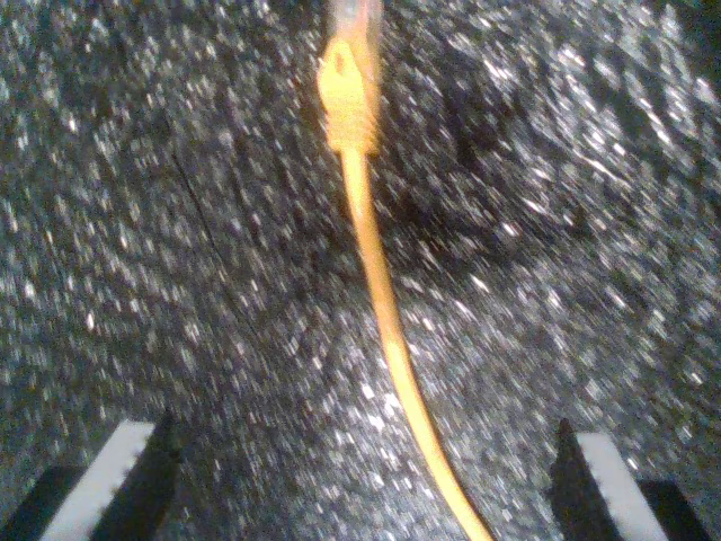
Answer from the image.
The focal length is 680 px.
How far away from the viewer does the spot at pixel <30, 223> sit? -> I'd estimate 0.191 meters.
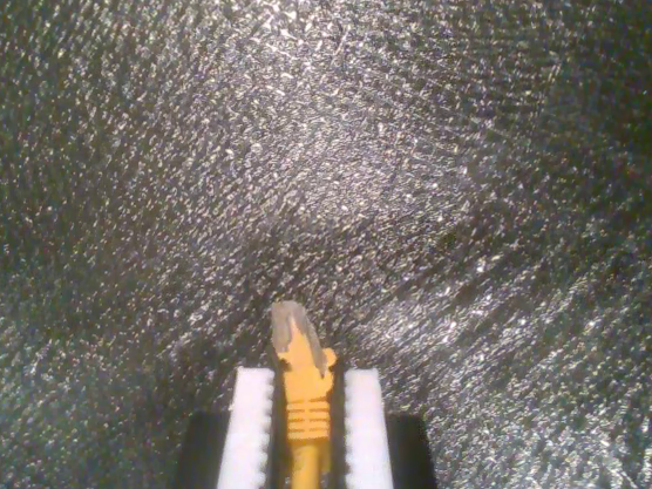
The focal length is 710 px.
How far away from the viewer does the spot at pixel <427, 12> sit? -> I'd estimate 0.341 meters.
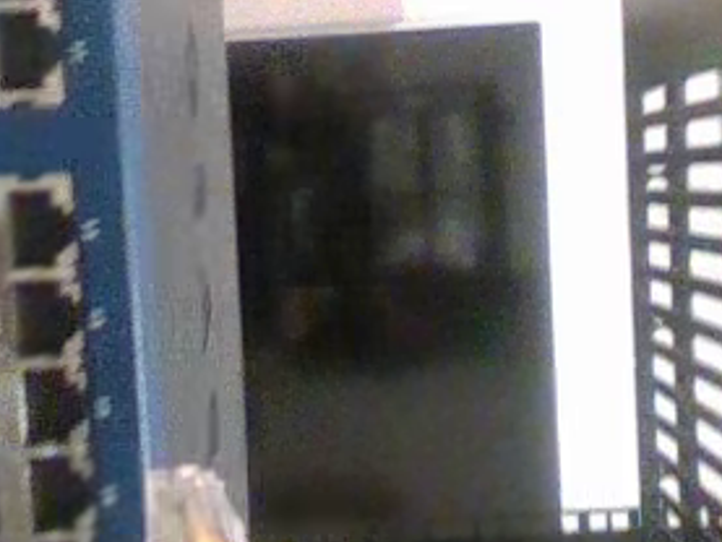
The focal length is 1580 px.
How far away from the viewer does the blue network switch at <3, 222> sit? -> I'd estimate 0.240 meters.
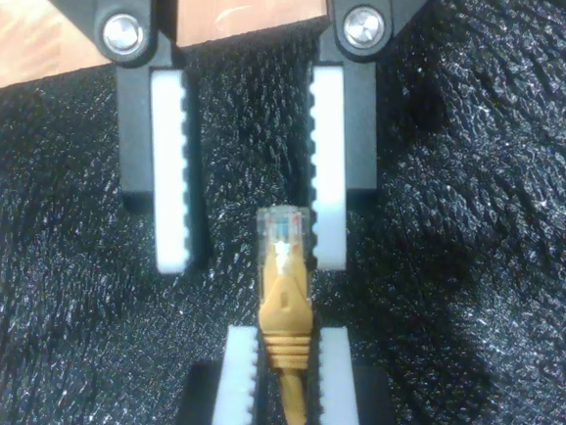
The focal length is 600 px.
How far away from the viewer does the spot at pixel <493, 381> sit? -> I'd estimate 0.343 meters.
